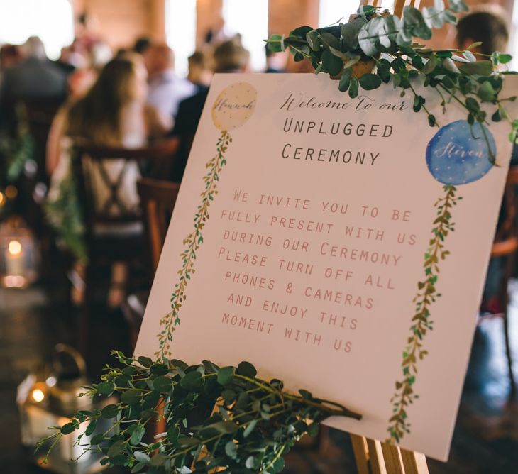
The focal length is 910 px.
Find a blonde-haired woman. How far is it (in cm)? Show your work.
Position in the image: (108, 128)
Endpoints: (74, 299), (127, 54)
Apparent size = √((127 - 74)² + (299 - 54)²) = 251 px
Physical size ≈ 92.2 cm
Distance = focal length × physical size / apparent size = 910 × 92.2 / 251 = 334.3 cm
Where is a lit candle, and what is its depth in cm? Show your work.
Position in the image: (14, 259)
Endpoints: (13, 240), (15, 275)
Apparent size = √((15 - 13)² + (275 - 240)²) = 35 px
Physical size ≈ 15.4 cm
Distance = focal length × physical size / apparent size = 910 × 15.4 / 35 = 400.4 cm
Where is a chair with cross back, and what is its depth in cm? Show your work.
Position in the image: (113, 206)
Endpoints: (83, 351), (123, 149)
Apparent size = √((123 - 83)² + (351 - 149)²) = 206 px
Physical size ≈ 70.9 cm
Distance = focal length × physical size / apparent size = 910 × 70.9 / 206 = 313.2 cm
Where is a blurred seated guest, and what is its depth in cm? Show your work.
Position in the image: (490, 43)
Endpoints: (482, 7), (497, 311)
Apparent size = √((497 - 482)² + (311 - 7)²) = 304 px
Physical size ≈ 96.1 cm
Distance = focal length × physical size / apparent size = 910 × 96.1 / 304 = 287.7 cm
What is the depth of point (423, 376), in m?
1.605
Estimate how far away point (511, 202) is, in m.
2.857
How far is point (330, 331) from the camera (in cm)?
166.3
